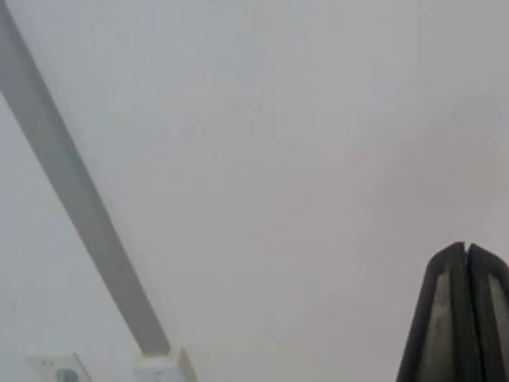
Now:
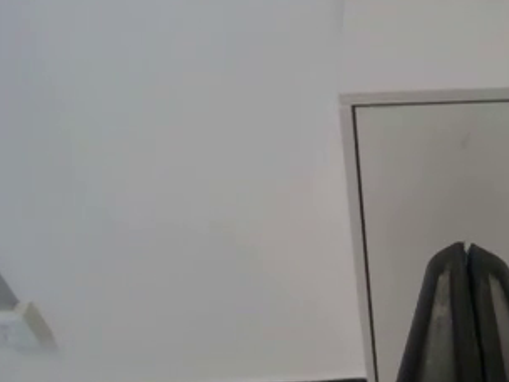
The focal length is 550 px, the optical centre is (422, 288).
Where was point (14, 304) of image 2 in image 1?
[167, 350]
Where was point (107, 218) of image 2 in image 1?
[284, 266]
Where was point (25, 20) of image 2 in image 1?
[248, 74]
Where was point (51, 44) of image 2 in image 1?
[268, 96]
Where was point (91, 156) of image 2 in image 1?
[282, 206]
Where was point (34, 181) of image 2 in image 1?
[218, 232]
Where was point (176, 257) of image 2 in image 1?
[344, 303]
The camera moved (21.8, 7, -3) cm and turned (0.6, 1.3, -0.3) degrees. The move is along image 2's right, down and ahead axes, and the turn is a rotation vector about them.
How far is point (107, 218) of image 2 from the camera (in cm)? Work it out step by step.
In image 1: (284, 266)
Lens distortion: small
With the camera's turn undone = (284, 266) rotated by (-0.6, -1.3, 0.3) degrees = (271, 271)
Disparity in x = 271 - 107 = 164 px
Pixels from centre = 271 - 422 = -151 px
Depth = (focal length · move right - pixels from centre · move ahead) / disparity = (550 · 21.8 - (-151) · (-3)) / 164 = (11990 - 453) / 164 = 11537 / 164 = 70.3 cm
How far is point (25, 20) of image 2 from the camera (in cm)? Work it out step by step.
In image 1: (248, 74)
Lens distortion: small
With the camera's turn undone = (248, 74) rotated by (-0.6, -1.3, 0.3) degrees = (236, 78)
Disparity in x = 236 - 25 = 211 px
Pixels from centre = 236 - 422 = -186 px
Depth = (focal length · move right - pixels from centre · move ahead) / disparity = (550 · 21.8 - (-186) · (-3)) / 211 = (11990 - 558) / 211 = 11432 / 211 = 54.2 cm
